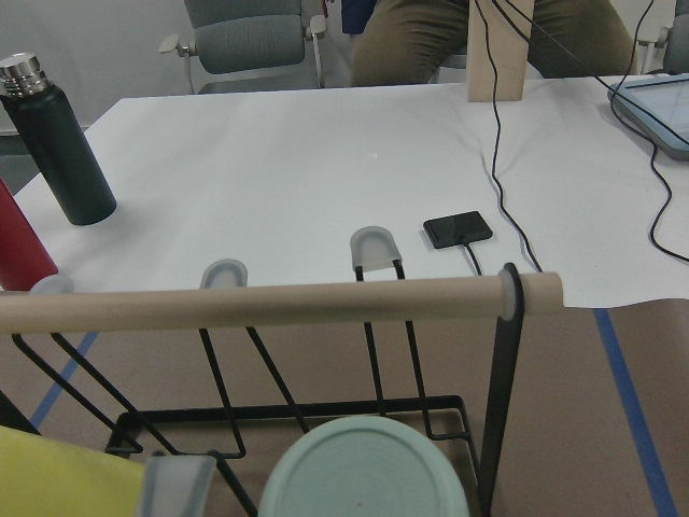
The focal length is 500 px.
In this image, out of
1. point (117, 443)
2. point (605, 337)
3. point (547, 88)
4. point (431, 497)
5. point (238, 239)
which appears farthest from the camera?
point (547, 88)

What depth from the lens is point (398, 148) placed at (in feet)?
2.647

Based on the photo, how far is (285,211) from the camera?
2.302 feet

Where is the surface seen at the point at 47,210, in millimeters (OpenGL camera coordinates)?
(-454, 77, -764)

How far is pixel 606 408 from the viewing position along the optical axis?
31.6cm

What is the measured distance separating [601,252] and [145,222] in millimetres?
598

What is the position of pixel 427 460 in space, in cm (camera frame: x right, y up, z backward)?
(2.4, -5.7, -14.2)

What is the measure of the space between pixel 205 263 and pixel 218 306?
1.578 ft

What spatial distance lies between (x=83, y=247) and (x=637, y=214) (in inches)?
28.61

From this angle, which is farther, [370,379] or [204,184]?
[204,184]

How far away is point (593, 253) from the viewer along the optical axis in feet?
1.896

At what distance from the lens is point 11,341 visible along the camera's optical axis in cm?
41.4

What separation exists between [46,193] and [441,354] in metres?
0.729

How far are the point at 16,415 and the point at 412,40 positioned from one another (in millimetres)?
1024

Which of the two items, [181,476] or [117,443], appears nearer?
[181,476]

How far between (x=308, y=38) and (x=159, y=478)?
1.985 metres

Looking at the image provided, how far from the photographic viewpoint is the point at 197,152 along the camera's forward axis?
863mm

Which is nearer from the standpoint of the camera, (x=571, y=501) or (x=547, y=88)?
(x=571, y=501)

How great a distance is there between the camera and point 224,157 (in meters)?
0.840

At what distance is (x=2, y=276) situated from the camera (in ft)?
1.932

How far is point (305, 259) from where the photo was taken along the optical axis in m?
0.621

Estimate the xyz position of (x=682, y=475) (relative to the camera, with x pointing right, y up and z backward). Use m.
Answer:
(0.191, -0.122, -0.281)

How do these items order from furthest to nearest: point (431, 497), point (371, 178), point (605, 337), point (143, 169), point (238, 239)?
point (143, 169) > point (371, 178) > point (238, 239) > point (605, 337) > point (431, 497)
